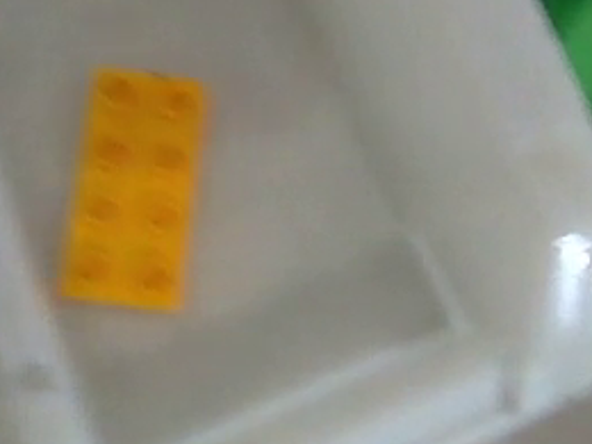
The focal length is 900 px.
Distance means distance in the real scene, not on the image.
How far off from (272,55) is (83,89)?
0.186ft

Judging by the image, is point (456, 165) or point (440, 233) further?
point (440, 233)

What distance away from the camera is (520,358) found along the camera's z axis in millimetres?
218

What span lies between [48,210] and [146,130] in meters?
0.035

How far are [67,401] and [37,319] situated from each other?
0.017 metres

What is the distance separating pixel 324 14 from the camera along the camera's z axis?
10.48 inches

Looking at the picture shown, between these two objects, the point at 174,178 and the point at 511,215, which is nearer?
the point at 511,215

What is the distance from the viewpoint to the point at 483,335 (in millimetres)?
235

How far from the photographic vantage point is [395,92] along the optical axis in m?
0.241

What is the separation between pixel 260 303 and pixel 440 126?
2.86 inches

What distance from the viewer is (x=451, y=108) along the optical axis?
0.211m

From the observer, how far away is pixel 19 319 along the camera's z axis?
0.169 metres

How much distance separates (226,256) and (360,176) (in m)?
0.046

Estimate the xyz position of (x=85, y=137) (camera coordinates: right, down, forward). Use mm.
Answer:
(-57, -23, 240)

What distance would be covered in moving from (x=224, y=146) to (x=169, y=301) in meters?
0.048

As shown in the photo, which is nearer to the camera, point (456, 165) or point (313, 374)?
point (456, 165)

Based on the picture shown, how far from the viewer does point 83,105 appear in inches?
9.88

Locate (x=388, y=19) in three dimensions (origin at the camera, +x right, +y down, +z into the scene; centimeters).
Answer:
(2.3, -5.1, 22.4)

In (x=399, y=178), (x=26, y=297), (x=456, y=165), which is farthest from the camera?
(x=399, y=178)

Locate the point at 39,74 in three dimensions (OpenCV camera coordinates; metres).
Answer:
(-0.073, -0.042, 0.250)

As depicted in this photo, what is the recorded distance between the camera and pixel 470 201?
0.221m

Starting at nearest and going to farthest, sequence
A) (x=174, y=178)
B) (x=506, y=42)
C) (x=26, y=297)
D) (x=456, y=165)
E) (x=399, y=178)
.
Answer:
(x=26, y=297) < (x=506, y=42) < (x=456, y=165) < (x=174, y=178) < (x=399, y=178)

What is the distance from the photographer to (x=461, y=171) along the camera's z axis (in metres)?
0.219
